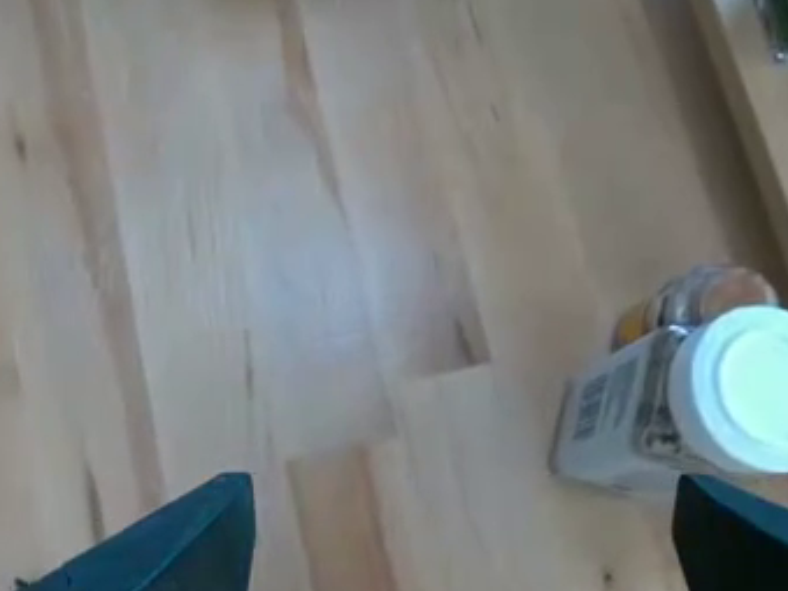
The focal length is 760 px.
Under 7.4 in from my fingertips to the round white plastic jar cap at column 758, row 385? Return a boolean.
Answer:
True
